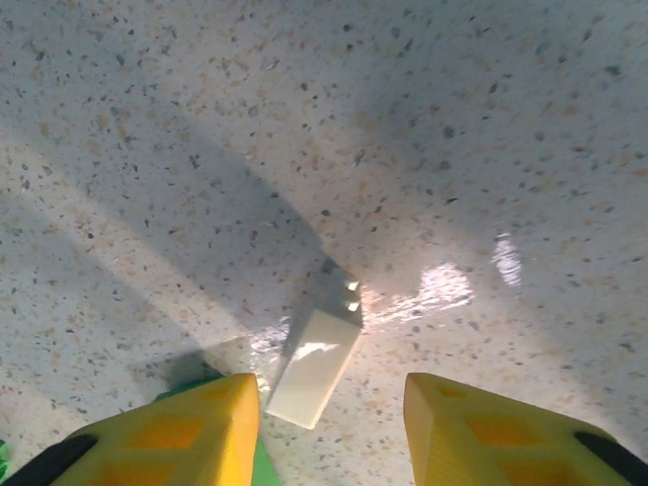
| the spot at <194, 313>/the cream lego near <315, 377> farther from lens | spot at <194, 313> |
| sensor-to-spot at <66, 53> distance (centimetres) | 12.4 |
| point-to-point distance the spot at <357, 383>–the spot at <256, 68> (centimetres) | 11.6 |
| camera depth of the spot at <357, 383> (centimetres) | 15.0 |
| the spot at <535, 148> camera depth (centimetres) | 12.4 |
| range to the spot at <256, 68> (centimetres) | 12.2 |
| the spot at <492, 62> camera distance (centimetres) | 11.8 |
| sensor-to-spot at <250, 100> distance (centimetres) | 12.5 |
